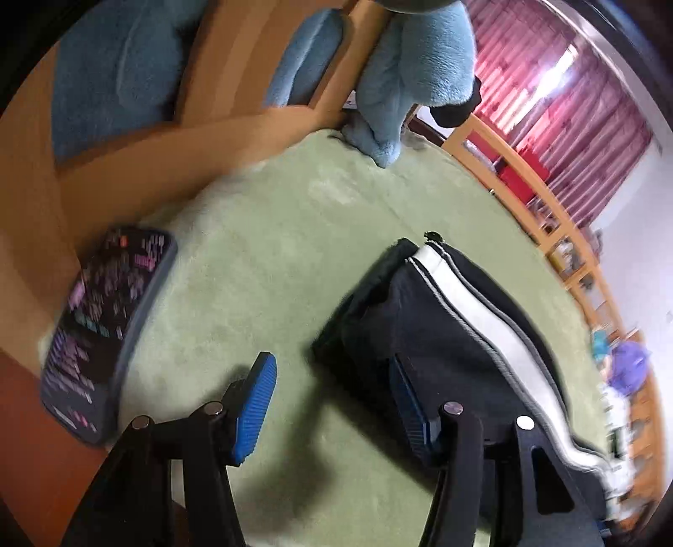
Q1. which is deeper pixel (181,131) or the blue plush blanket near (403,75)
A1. the blue plush blanket near (403,75)

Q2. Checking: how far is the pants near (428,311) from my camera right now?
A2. 189mm

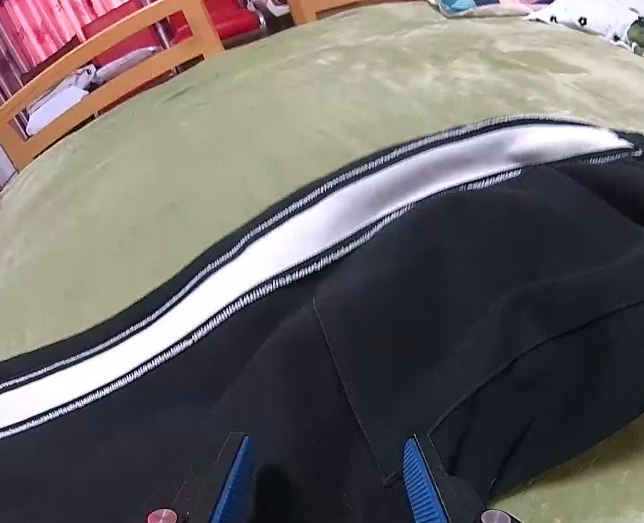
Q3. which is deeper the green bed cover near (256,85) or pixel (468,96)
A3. the green bed cover near (256,85)

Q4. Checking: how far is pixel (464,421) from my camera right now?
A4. 135mm

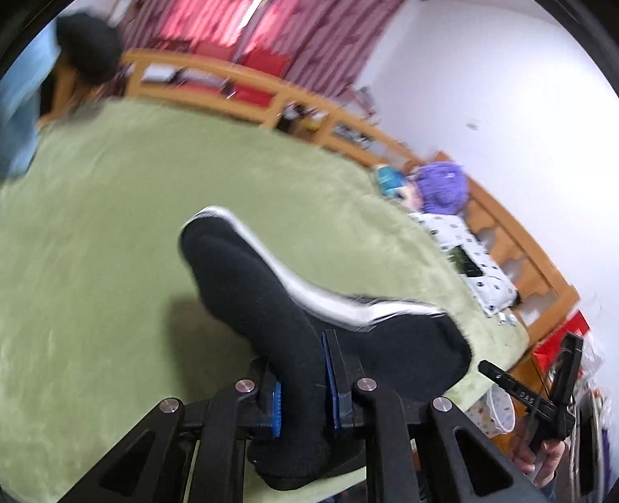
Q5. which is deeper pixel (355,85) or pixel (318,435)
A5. pixel (355,85)

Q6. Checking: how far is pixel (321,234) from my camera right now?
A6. 616mm

